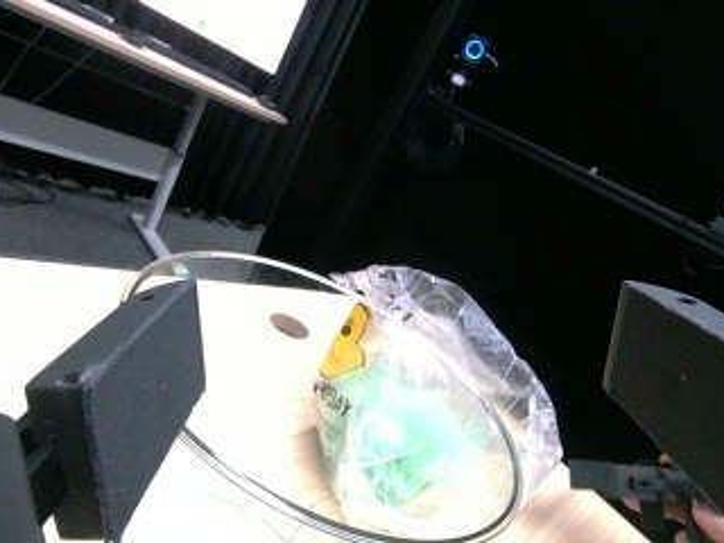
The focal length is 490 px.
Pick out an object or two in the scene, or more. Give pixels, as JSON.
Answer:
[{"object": "bag", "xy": [415, 408]}]

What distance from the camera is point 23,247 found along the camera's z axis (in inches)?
64.98

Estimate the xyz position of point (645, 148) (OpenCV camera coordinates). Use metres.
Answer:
(0.739, -0.321, 1.270)

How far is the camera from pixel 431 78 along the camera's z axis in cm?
169.0

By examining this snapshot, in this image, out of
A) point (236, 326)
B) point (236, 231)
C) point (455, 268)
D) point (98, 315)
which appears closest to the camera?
point (98, 315)

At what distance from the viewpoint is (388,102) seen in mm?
1724

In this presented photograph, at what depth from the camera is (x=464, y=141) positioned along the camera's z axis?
162.6cm

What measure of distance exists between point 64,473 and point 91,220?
2289 millimetres

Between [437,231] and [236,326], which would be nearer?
[236,326]

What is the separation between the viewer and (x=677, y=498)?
37.0 centimetres

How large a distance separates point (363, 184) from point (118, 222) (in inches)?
45.04

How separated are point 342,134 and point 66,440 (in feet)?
5.680

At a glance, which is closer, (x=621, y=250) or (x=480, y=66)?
(x=621, y=250)

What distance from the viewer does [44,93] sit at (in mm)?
1916

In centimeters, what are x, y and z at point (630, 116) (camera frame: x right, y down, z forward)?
(71.6, -41.4, 130.3)

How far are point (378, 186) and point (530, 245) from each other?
64.3 cm

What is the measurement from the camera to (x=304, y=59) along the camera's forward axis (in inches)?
100.78

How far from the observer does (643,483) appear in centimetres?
37.8
